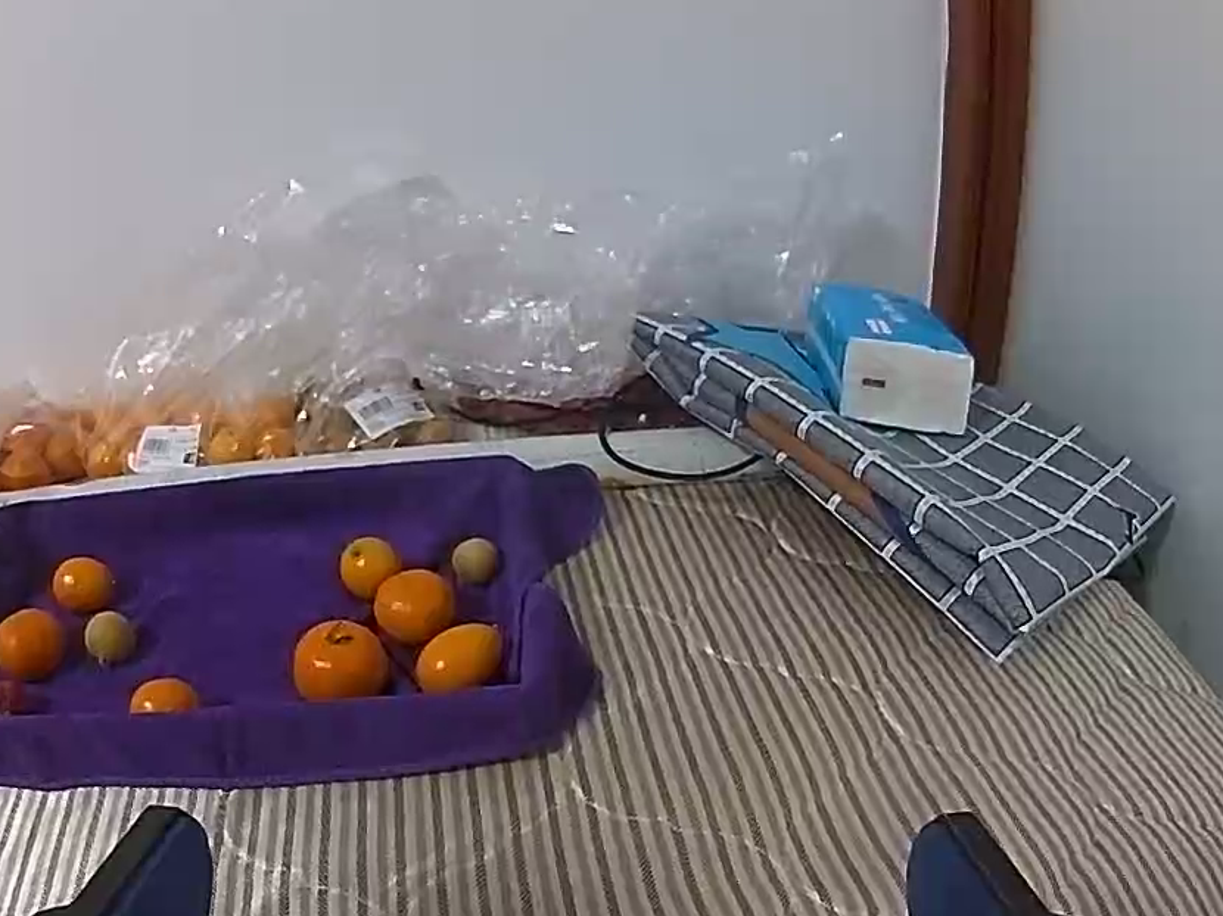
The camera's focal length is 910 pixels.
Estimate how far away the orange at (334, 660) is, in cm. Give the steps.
True size ≈ 4.2 cm
Opposite edges: (293, 660), (386, 660)
Apparent size = 386 - 293 = 93 px
Distance from the camera = focal length * true size / apparent size = 910 * 4.2 / 93 = 41.1 cm
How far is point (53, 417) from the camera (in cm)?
62.7
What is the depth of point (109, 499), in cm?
51.9
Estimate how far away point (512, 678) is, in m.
0.403
